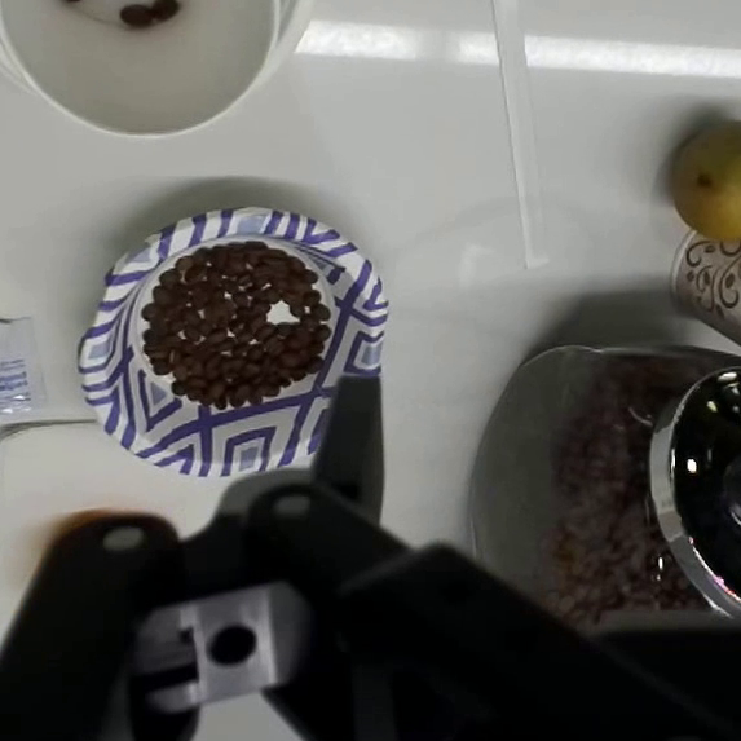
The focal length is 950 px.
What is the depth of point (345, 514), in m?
0.114
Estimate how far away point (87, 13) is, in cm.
38.7
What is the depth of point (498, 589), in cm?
9.3
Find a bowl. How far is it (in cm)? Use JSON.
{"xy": [199, 440], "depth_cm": 48.9}
